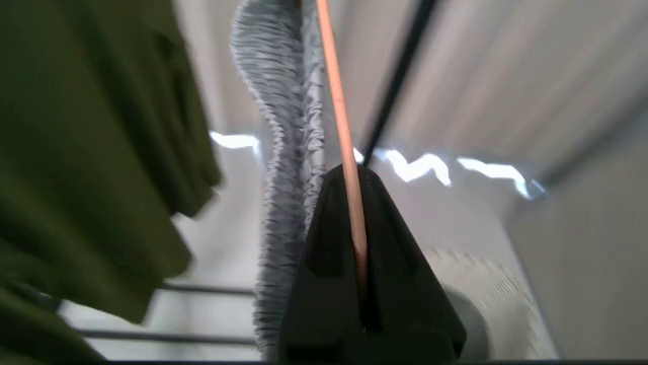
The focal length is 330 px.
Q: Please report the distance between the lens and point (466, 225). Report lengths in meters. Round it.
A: I'd estimate 1.35 meters.
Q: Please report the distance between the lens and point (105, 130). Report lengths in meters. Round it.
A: I'd estimate 0.38 meters.
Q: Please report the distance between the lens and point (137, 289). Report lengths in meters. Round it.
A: I'd estimate 0.53 meters.
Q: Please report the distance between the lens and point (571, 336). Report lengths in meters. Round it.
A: I'd estimate 1.05 meters.
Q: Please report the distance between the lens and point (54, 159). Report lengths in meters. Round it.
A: I'd estimate 0.34 meters.
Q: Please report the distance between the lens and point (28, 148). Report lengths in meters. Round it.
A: I'd estimate 0.31 meters.
